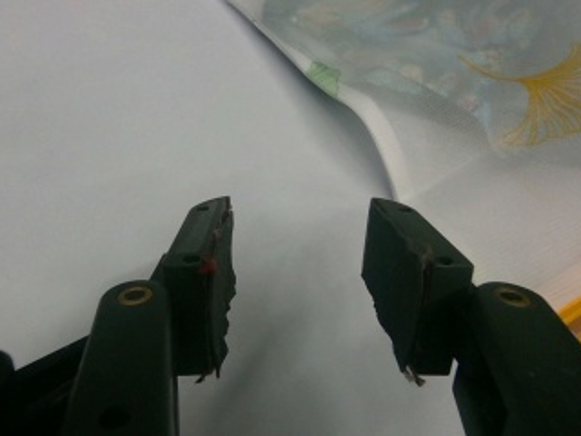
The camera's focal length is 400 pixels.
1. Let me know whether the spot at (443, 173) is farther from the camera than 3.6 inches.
yes
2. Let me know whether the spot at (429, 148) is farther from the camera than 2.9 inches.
yes
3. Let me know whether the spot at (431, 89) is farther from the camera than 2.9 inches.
yes
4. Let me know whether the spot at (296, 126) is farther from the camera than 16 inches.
no
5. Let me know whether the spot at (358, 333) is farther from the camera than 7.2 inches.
no
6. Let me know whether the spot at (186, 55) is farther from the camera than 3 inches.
yes
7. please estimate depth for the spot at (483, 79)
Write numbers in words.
seven inches
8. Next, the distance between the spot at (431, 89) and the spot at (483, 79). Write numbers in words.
one inch
